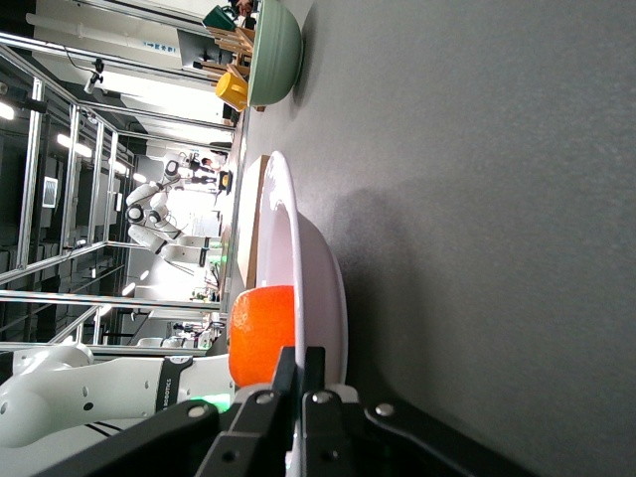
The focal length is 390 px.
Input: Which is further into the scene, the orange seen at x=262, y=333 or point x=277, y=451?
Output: the orange seen at x=262, y=333
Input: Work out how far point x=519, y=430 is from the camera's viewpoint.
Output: 10.2 cm
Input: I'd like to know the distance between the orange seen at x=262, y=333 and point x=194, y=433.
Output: 10.2 cm
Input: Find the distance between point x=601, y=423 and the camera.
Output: 8.2 cm
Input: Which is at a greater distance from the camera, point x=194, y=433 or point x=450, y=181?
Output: point x=450, y=181
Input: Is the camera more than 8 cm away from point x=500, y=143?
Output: yep
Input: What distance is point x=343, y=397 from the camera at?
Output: 12.8 cm
